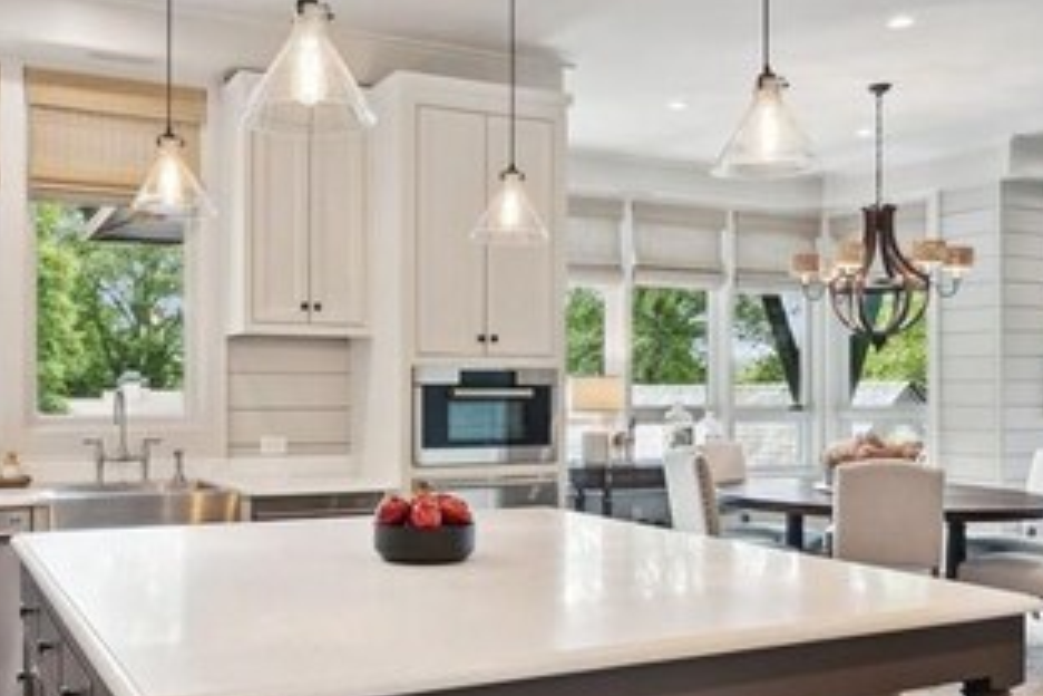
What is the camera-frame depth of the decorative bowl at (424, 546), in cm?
234.0
